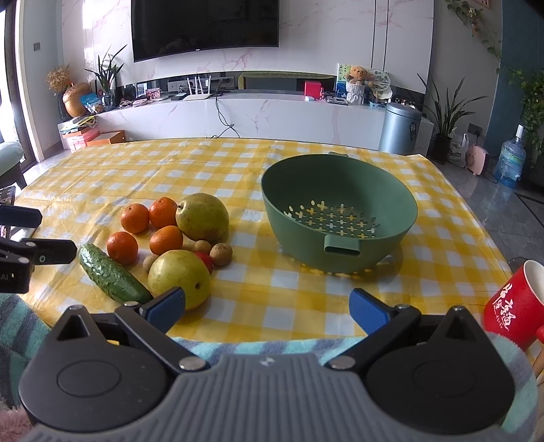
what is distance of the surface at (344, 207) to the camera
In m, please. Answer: 0.390
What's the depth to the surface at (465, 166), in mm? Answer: 1620
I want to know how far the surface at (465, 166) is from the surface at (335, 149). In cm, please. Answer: 184.1
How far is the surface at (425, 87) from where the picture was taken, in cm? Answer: 151.5
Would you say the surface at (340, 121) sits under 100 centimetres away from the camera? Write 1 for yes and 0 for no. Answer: 0
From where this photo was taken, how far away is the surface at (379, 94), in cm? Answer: 157.6
